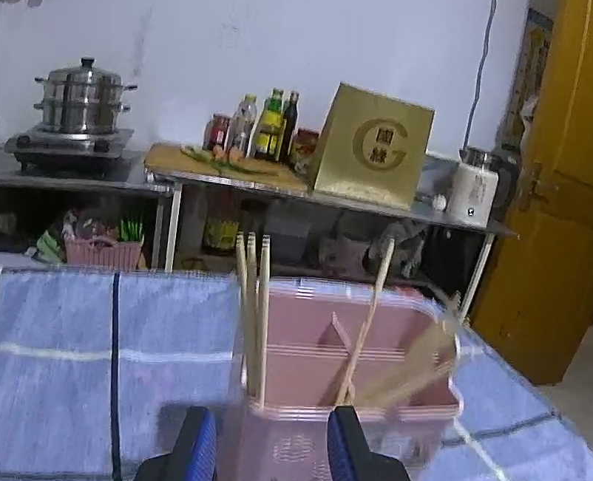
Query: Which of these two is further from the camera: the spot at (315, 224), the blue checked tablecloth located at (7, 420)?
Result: spot at (315, 224)
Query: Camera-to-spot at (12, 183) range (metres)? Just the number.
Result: 1.01
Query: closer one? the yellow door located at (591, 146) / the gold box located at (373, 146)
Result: gold box
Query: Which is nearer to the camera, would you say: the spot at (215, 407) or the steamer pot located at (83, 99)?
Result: spot at (215, 407)
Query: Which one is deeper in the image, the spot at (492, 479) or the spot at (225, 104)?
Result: spot at (225, 104)
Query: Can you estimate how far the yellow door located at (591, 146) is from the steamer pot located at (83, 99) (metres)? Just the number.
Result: 1.78
